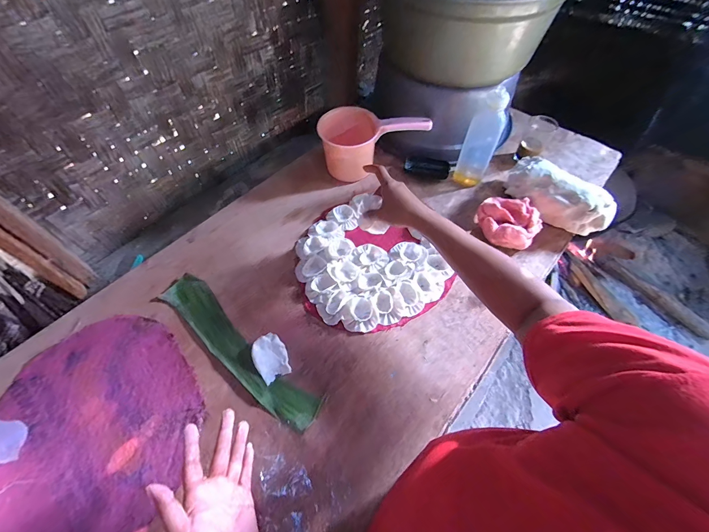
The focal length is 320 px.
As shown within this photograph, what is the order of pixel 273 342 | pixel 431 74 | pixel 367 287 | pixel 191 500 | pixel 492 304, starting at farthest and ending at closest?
pixel 431 74 > pixel 367 287 > pixel 273 342 > pixel 492 304 > pixel 191 500

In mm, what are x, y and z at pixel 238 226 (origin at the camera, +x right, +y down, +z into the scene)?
(-253, -87, 694)

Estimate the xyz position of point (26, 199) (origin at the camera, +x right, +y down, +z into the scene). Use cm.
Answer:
(-61.7, -12.5, 59.6)

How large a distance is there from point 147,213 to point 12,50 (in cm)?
36.7

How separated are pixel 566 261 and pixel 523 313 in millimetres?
1501

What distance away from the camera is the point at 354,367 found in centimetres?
54.6

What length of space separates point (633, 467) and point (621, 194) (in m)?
1.896

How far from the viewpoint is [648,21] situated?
134.0 centimetres

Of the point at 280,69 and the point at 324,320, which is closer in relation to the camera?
the point at 324,320

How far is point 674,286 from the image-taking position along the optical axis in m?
1.593

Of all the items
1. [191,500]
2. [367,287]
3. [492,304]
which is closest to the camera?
[191,500]

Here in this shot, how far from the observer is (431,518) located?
0.919ft

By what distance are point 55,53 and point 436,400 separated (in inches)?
33.07

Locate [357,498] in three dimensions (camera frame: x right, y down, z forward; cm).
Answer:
(0.4, 32.7, 44.6)

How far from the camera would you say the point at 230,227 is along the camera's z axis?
69.0 cm

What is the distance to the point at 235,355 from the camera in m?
0.550

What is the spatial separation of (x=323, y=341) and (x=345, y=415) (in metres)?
0.128

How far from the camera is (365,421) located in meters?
0.497

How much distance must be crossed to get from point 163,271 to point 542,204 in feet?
2.591

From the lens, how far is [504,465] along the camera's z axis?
27.3 centimetres

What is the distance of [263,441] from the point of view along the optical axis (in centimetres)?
48.1

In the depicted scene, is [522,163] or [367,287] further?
[522,163]

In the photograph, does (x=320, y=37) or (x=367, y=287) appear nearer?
(x=367, y=287)
